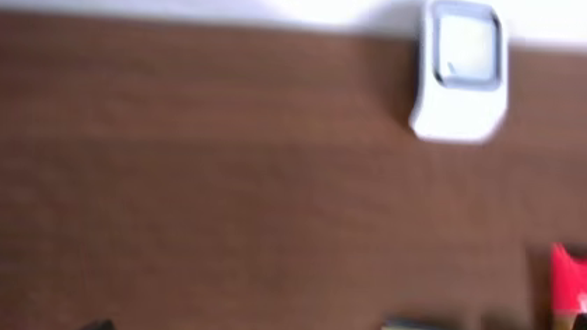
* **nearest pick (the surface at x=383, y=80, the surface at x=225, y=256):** The surface at x=225, y=256
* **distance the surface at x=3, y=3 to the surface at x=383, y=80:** 16.4in
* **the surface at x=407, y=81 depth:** 20.4in
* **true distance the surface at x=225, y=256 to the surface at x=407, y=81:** 11.0in
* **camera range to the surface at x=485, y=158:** 19.0in
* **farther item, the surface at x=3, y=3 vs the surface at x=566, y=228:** The surface at x=3, y=3
